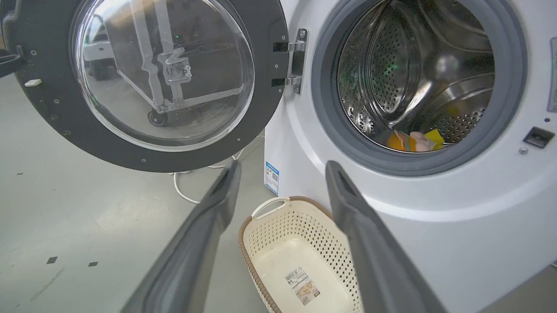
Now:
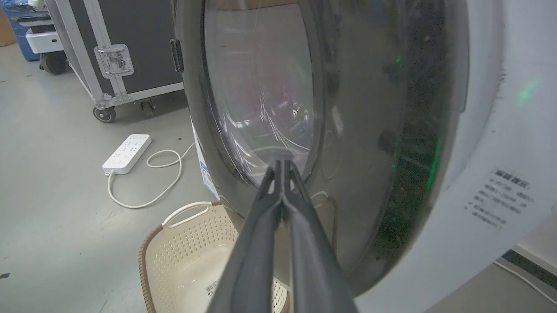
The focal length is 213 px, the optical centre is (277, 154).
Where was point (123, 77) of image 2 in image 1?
[182, 84]
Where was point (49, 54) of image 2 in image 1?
[97, 62]
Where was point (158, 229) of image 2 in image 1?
[249, 219]
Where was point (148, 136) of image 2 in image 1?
hidden
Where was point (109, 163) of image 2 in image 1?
hidden
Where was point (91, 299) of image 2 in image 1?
hidden
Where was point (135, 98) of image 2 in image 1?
[190, 104]
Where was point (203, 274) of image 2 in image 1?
[280, 265]
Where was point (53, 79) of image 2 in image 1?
[98, 85]
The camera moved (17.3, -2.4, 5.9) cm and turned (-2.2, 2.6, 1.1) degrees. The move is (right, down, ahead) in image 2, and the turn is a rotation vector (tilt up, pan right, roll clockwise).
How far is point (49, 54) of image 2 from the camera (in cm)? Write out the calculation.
Same point in image 1: (97, 62)
Lens distortion: too large to triangulate
Depth: about 149.5 cm
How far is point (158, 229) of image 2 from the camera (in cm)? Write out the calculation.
Same point in image 1: (249, 219)
Lens distortion: small
Corrected for the turn = (249, 219) rotated by (2.2, -2.6, -1.1) degrees = (241, 211)
Parallax in x = 241 - 158 = 83 px
Pixels from centre = 241 - 277 = -36 px
Depth = (focal length * move right - pixels from centre * move ahead) / parallax = (213 * 17.3 - (-36) * 5.9) / 83 = (3684.9 - (-212.4)) / 83 = 3897.3 / 83 = 47.0 cm
